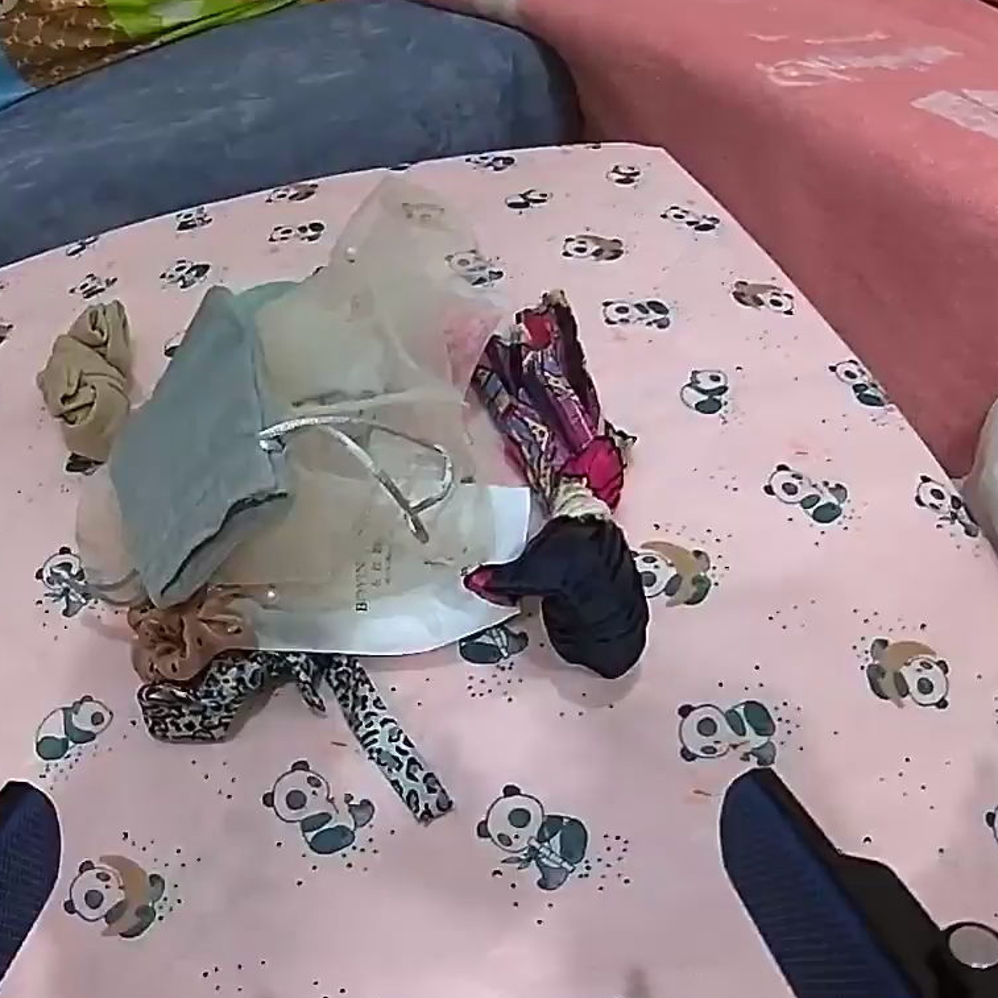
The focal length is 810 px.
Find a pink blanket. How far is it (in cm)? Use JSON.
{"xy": [974, 123], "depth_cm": 43.7}
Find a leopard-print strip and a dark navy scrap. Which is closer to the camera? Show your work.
Leopard-print strip: at (367, 742), depth ≈ 26.7 cm
Dark navy scrap: at (586, 597), depth ≈ 23.9 cm
Depths: 23.9 < 26.7
Closer: dark navy scrap
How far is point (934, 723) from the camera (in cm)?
23.7
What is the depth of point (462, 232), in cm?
46.3
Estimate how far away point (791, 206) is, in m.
0.545
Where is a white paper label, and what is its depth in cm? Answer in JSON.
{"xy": [381, 611], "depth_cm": 28.1}
